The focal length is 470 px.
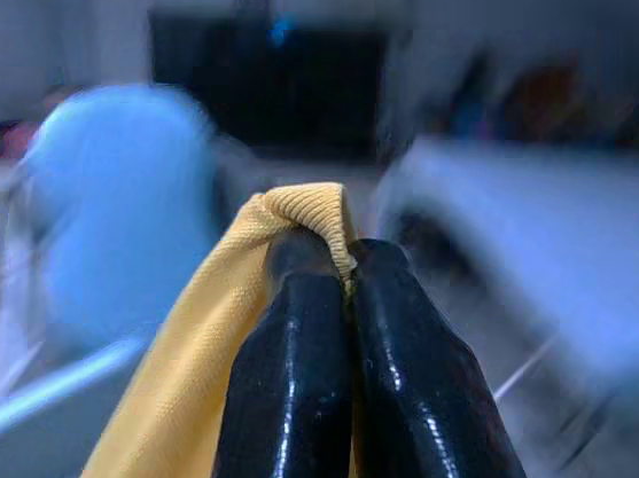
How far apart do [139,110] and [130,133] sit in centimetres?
4.6

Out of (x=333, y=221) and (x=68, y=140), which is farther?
(x=68, y=140)

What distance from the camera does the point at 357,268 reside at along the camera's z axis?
0.255ft

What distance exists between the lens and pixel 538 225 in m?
0.823

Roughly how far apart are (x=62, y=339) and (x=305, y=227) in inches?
35.56

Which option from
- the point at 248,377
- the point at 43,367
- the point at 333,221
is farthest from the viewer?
the point at 43,367

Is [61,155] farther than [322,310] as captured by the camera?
Yes

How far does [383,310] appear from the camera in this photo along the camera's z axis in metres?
0.067

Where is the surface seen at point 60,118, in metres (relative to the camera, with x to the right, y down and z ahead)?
(-0.470, -0.218, 0.812)

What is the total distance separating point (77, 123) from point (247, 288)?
0.857 metres

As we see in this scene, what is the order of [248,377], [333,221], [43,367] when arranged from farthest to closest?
[43,367], [333,221], [248,377]

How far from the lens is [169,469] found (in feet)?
0.298

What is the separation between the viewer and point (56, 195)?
0.811m

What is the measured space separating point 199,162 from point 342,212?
79.7cm

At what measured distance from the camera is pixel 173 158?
2.733 ft

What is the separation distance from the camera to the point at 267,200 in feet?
0.331

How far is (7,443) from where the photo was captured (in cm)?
35.5

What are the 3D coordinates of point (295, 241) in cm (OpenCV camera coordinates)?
(-0.5, 0.1, 8.9)

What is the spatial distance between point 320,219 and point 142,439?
0.058 meters

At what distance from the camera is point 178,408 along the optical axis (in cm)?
9.3

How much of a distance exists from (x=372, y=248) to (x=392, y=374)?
1.05 inches

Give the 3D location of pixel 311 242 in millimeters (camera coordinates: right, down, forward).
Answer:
(-2, 1, 88)

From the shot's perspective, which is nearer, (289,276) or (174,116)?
(289,276)
